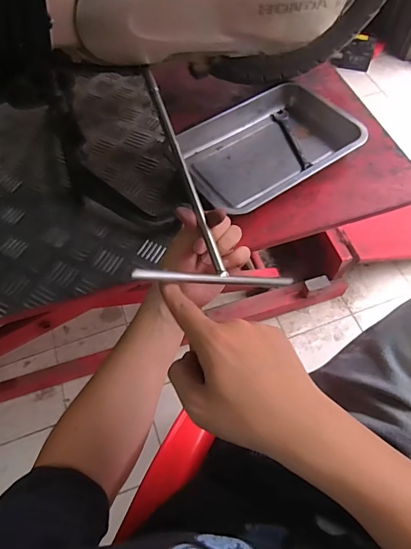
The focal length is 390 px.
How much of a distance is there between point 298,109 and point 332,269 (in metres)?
0.44

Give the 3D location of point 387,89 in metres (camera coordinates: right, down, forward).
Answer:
(0.747, -0.758, 1.601)

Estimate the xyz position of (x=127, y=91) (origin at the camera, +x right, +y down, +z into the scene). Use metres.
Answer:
(-0.166, -0.387, 0.827)

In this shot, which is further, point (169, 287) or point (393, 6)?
point (393, 6)

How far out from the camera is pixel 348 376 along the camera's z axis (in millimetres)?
406

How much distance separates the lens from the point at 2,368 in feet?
3.46

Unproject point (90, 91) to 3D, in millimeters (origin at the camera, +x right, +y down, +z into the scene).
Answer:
(-236, -377, 804)

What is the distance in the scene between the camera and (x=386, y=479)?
245 millimetres

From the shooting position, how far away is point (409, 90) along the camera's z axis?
1.59m

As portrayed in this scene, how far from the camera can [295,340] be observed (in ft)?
3.50

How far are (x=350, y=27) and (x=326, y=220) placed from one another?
34.4 cm

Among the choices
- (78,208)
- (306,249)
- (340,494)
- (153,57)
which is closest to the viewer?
(340,494)

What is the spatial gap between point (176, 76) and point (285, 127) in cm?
22.5

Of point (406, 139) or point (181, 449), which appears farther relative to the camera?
point (406, 139)

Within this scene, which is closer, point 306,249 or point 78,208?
point 78,208

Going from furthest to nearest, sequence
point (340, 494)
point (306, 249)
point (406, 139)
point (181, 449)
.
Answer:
point (406, 139) > point (306, 249) > point (181, 449) > point (340, 494)

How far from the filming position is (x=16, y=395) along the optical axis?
39.78 inches

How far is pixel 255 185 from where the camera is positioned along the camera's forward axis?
651 mm

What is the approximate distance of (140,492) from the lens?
39.8 cm

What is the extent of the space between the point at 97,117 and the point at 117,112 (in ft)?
0.15

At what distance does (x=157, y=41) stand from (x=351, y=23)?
0.40 meters

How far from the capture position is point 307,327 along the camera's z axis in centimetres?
108.6

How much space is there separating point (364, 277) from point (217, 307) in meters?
0.47
